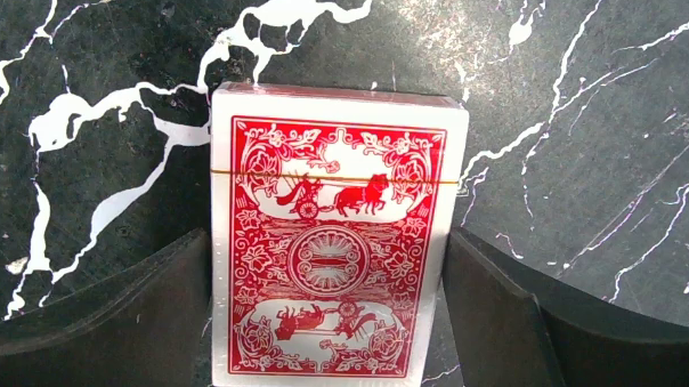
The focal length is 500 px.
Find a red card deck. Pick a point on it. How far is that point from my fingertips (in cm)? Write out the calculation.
Where the fingertips would meet: pixel (326, 236), depth ~ 14.9 cm
Red card deck: pixel (337, 161), depth ~ 12.7 cm
Ahead = object depth - fingertip depth = 12.7 - 14.9 = -2.2 cm
Right of the fingertips ~ 0.3 cm
Down from the fingertips ~ -2.2 cm
Distance = sqrt(ahead**2 + right**2 + down**2) = sqrt((-2.2)**2 + 0.3**2 + (-2.2)**2) = 3.1 cm
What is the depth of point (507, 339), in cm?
9.2
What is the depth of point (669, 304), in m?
0.174
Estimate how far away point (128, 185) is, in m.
0.145
